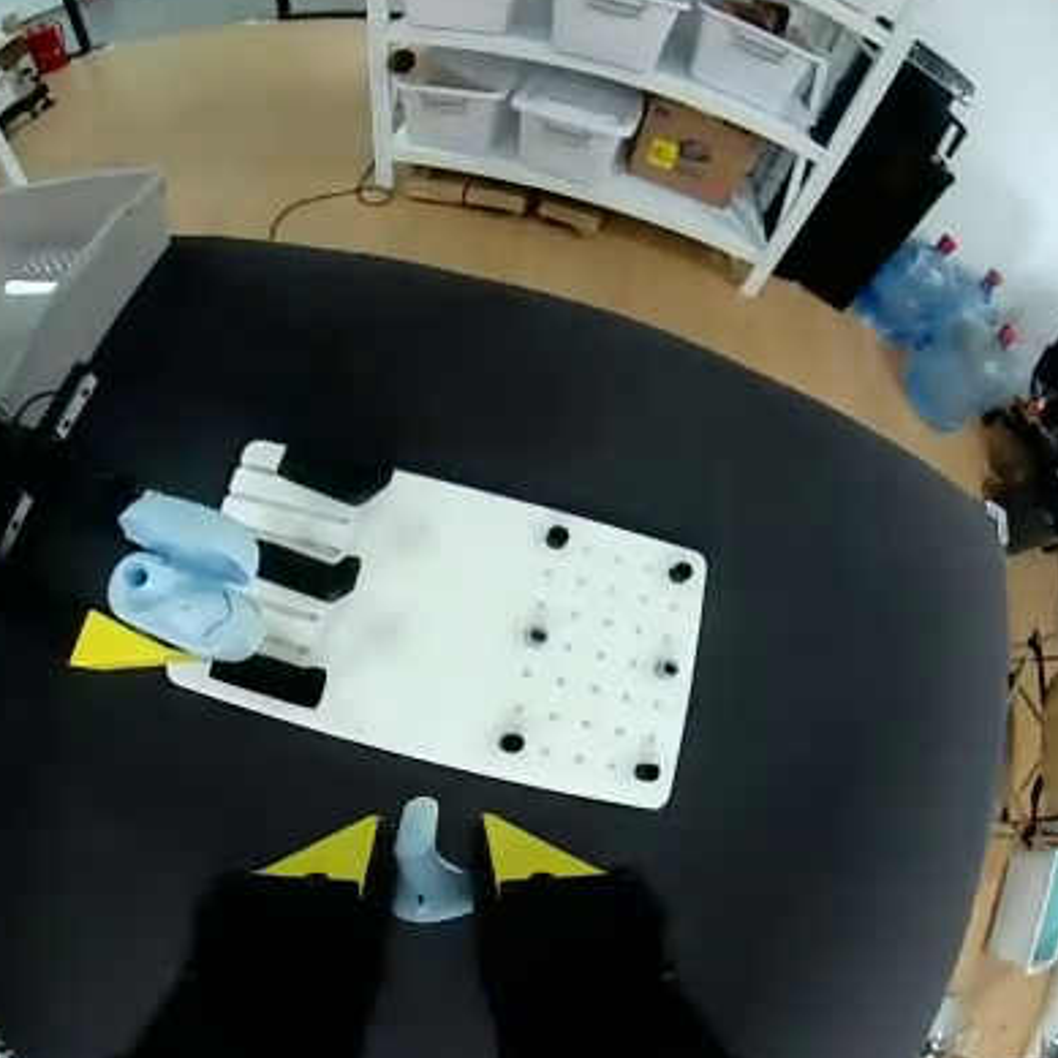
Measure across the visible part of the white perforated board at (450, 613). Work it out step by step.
Actual span ≈ 15.6 cm
Edge pixels: (413, 757), (482, 494)
Span in pixels = √((482 - 413)² + (757 - 494)²) = 272 px
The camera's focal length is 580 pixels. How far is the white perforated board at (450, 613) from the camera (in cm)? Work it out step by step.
Distance = focal length × actual span / span in pixels = 580 × 15.6 / 272 = 33.3 cm
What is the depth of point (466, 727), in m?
0.305
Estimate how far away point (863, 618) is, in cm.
34.0
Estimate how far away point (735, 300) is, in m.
1.338
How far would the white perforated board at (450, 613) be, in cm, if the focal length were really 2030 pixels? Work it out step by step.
Distance = focal length × actual span / span in pixels = 2030 × 15.6 / 272 = 116.4 cm
